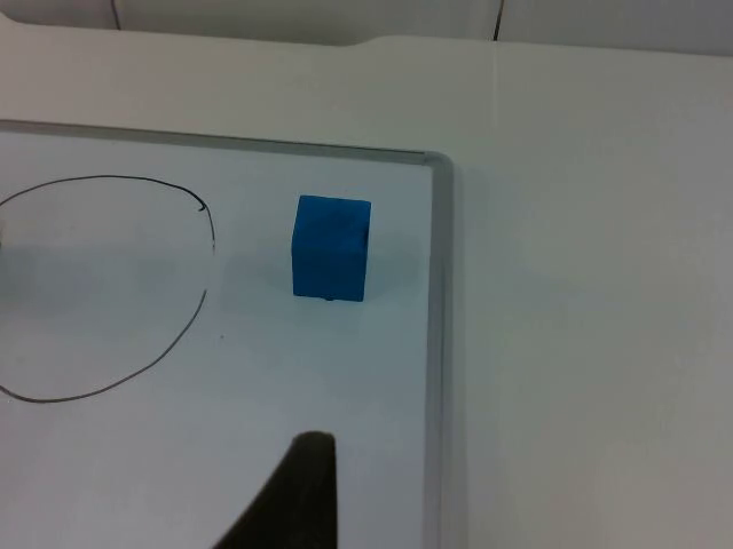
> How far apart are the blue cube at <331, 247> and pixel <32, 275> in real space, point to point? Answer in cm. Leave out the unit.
21.3
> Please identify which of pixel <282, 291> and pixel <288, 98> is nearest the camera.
pixel <282, 291>
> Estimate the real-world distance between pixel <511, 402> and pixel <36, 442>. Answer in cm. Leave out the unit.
28.1
